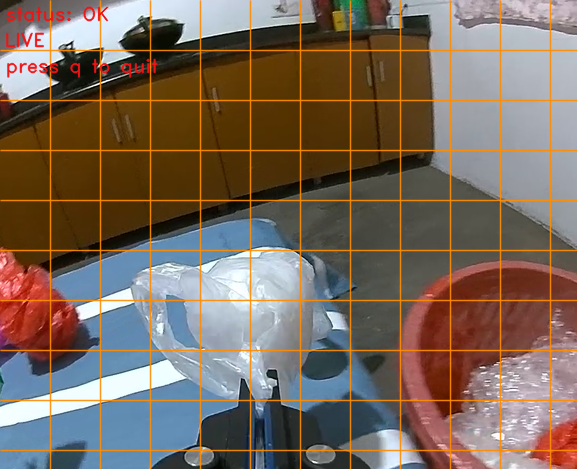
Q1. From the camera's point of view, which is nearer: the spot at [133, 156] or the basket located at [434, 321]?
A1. basket located at [434, 321]

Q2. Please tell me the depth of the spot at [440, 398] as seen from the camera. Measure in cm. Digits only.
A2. 34

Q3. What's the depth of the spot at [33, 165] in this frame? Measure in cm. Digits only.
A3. 130

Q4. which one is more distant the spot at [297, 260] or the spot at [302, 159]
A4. spot at [302, 159]

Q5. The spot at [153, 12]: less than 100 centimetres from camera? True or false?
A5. false

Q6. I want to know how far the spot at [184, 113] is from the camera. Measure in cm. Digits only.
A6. 146

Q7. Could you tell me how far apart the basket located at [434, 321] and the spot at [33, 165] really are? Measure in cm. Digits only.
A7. 163

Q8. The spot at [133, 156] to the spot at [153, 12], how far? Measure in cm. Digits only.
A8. 92

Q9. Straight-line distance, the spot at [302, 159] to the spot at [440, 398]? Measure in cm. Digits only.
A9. 149

